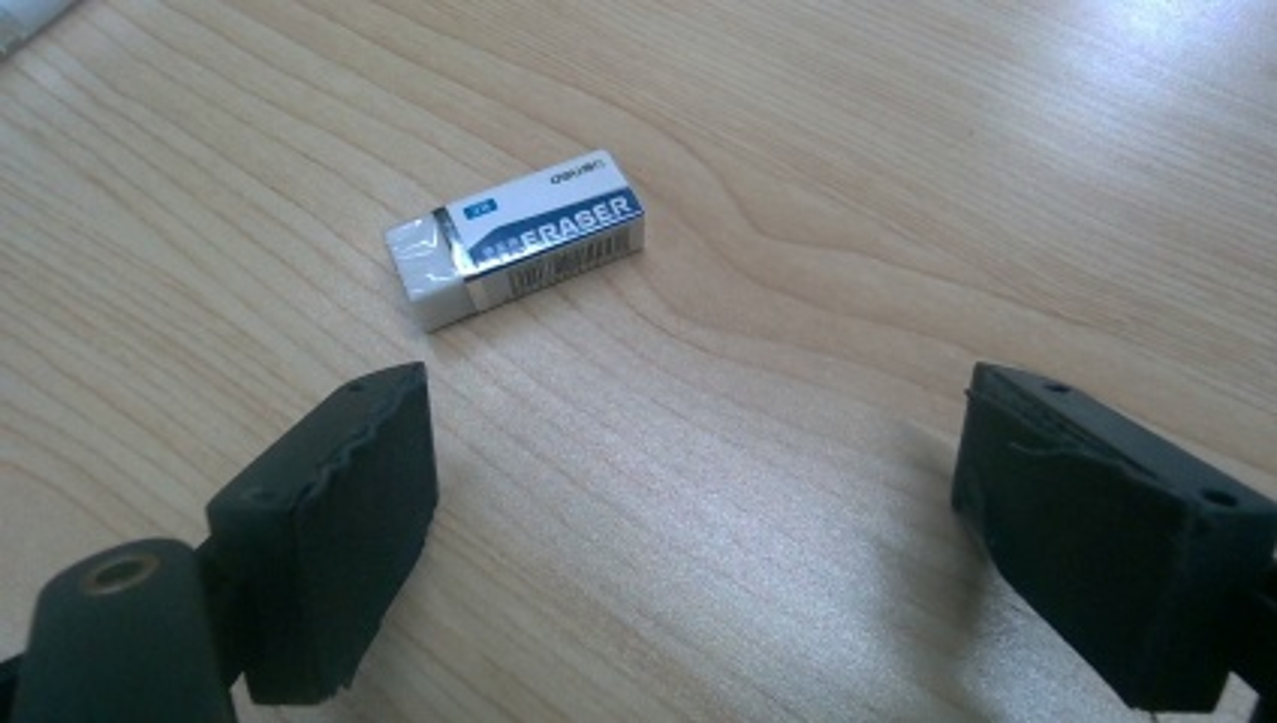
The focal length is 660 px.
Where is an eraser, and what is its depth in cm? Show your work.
Location: (513, 239)
Endpoints: (404, 280), (635, 193)
Apparent size = √((635 − 404)² + (280 − 193)²) = 247 px
Actual size ≈ 4.4 cm
Depth = focal length × actual size / apparent size = 660 × 4.4 / 247 = 11.8 cm
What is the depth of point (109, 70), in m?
0.15
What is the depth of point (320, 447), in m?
0.07
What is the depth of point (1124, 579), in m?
0.06
